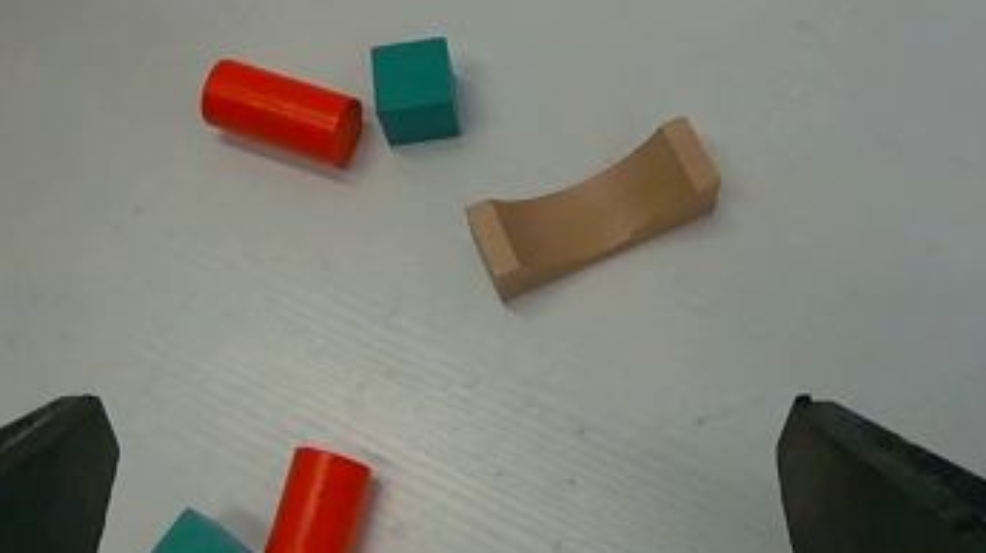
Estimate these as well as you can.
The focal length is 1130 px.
<question>If the robot pushed the red cylinder at <255, 101> sideways toward the teal cube at <411, 72>, would it push to the left or right, as seen by the camera?</question>
<answer>Right</answer>
<question>To push the red cylinder at <255, 101> off the farther of the photo's left and right edges, which side of it do I poke, left or right?</question>
<answer>Left</answer>
